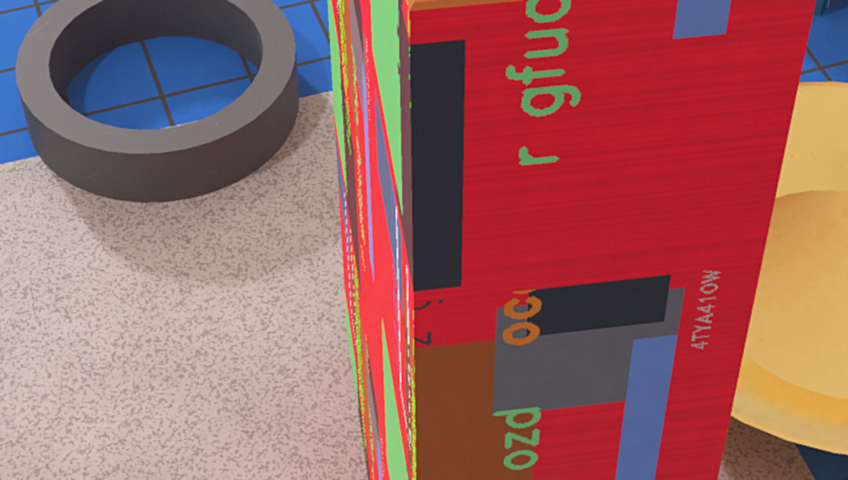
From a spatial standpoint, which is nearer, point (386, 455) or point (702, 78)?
point (702, 78)

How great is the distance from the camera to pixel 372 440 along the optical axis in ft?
1.57

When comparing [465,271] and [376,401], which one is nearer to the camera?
[465,271]

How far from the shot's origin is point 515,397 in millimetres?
315

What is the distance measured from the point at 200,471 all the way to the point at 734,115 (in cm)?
30.4

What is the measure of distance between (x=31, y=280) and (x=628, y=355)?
32.4 centimetres

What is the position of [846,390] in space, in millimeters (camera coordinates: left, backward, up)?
(-132, -550, -47)

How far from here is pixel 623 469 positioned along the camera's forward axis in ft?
1.10

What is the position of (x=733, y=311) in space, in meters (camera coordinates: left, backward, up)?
(-0.054, -0.305, -0.012)

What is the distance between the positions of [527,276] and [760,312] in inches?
11.67

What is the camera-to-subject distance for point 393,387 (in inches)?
14.41

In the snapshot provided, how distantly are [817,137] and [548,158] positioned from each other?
0.36 metres

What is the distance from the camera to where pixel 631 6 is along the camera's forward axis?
25.0 cm

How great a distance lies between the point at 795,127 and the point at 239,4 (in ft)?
0.67

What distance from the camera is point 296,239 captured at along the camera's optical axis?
600 millimetres

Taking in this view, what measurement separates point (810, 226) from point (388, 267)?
0.29 meters

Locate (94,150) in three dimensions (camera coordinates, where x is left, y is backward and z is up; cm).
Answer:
(11.2, -59.7, 3.0)

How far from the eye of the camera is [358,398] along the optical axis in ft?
1.77

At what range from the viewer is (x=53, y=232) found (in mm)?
603

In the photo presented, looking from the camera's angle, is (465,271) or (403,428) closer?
(465,271)

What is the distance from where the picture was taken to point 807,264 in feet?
1.92

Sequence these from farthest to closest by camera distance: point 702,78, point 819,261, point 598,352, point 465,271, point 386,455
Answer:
point 819,261
point 386,455
point 598,352
point 465,271
point 702,78

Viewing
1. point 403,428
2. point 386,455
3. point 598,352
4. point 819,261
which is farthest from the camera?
point 819,261
